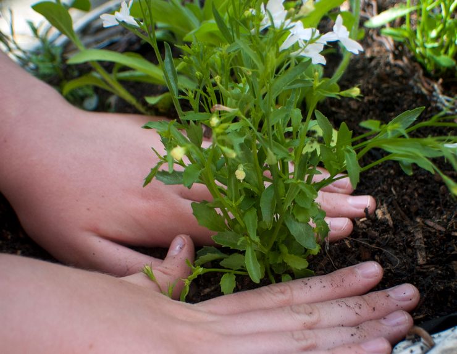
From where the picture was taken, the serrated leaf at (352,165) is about 28.3 cm away.
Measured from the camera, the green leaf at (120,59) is 41.1 cm away.
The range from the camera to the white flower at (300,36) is 27.6 cm.
